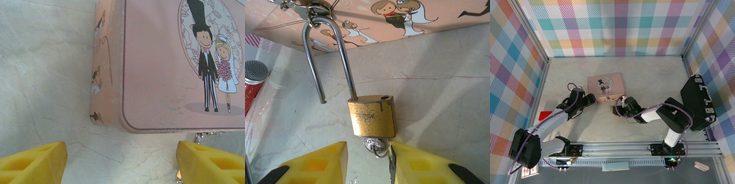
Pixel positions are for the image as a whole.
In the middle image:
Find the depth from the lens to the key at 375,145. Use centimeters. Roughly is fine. 11 cm.
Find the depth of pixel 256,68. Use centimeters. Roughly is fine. 31 cm.
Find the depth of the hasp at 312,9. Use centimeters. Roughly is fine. 8 cm.
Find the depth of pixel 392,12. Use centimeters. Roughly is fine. 8 cm.
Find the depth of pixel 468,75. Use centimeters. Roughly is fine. 8 cm.
